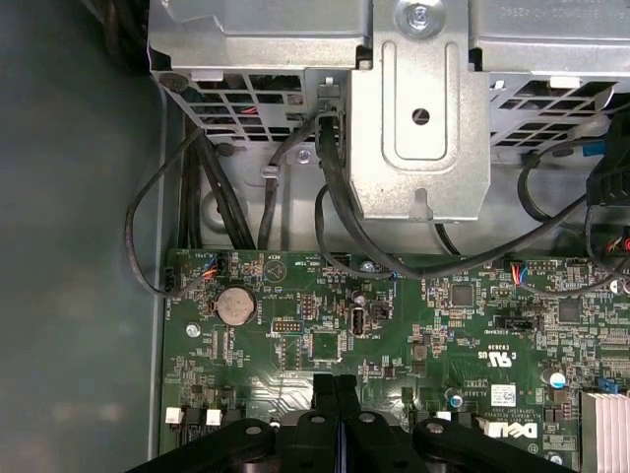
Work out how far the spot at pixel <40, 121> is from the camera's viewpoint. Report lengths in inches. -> About 4.6 inches
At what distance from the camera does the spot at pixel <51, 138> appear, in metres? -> About 0.122 metres
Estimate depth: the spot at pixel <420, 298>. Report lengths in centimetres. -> About 21.2 centimetres
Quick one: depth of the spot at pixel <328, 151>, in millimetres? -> About 148 millimetres
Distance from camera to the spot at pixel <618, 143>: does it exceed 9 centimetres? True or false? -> True
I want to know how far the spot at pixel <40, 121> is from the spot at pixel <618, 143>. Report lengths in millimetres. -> About 213 millimetres
